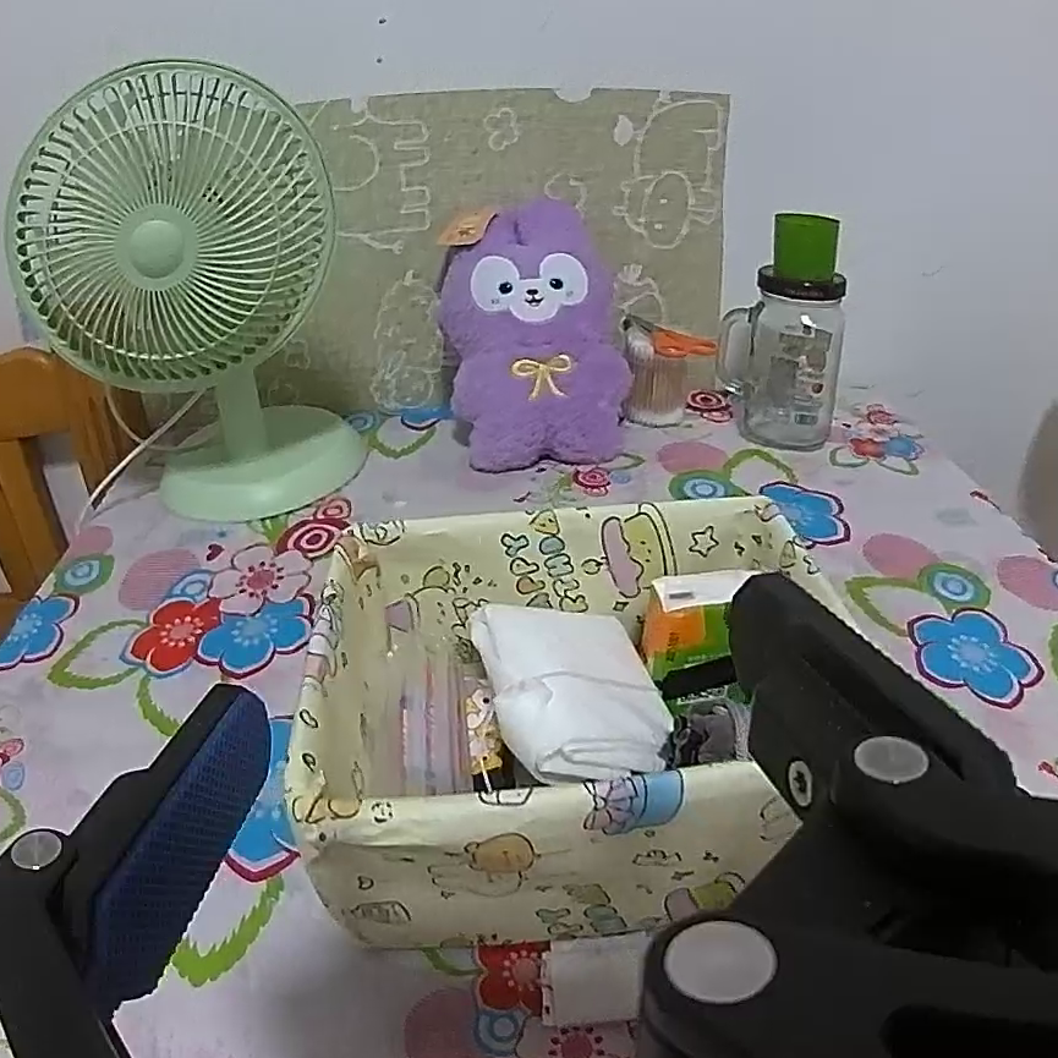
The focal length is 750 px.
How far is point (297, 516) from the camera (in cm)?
52.0
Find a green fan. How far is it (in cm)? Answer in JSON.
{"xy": [180, 262], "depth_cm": 38.5}
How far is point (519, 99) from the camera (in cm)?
57.9
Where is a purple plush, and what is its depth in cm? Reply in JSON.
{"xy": [533, 347], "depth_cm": 55.5}
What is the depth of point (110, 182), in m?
0.36
